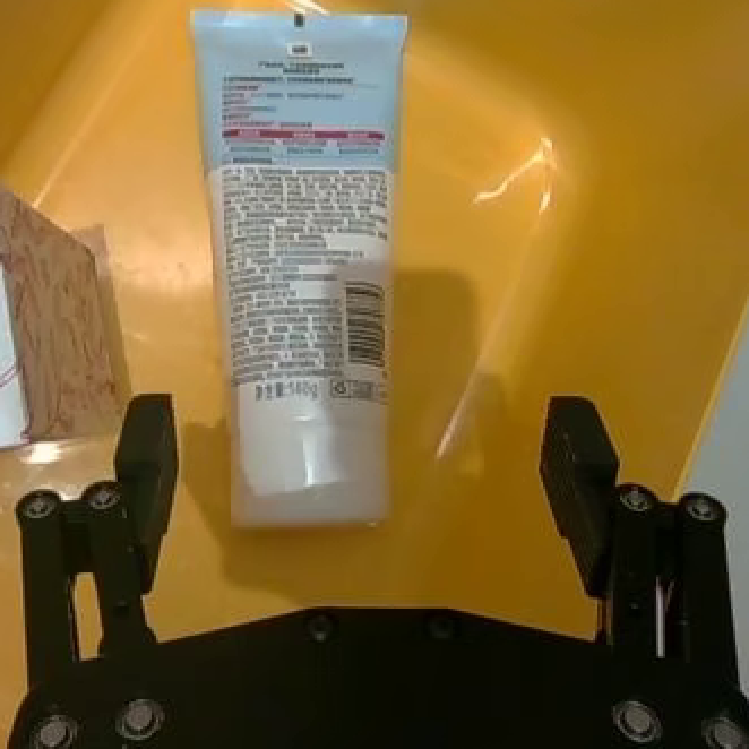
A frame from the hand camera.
Could you tell me the width of the pale-blue squeeze tube at column 299, row 250? Round it.
5 cm
So how far away from us is the pale-blue squeeze tube at column 299, row 250 in this picture? Round it.
26 cm
How long would the pale-blue squeeze tube at column 299, row 250 be if I held it up to a ruler? Round it.
15 cm
